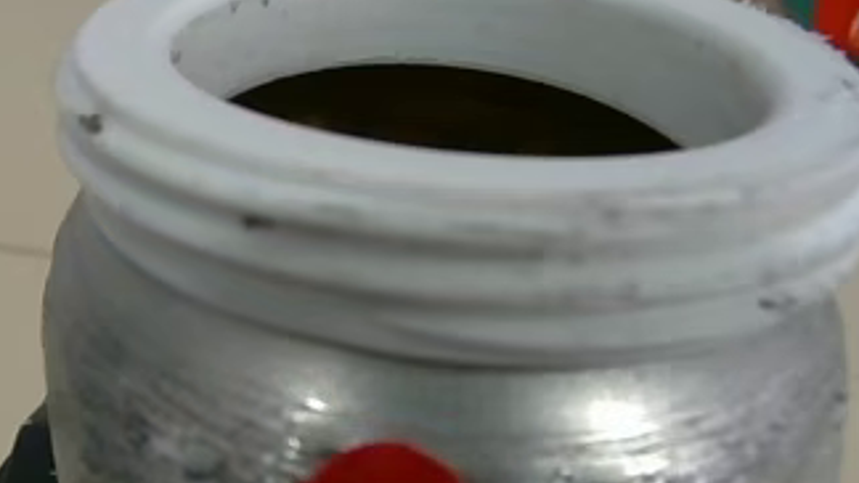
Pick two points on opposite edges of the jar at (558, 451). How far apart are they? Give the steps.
True size: about 4.5 cm
Edge pixels: (57, 451), (839, 451)
Size in the image = 839 - 57 = 782 px
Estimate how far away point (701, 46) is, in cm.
6.3
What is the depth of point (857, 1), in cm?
40.9
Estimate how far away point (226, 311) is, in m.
0.054
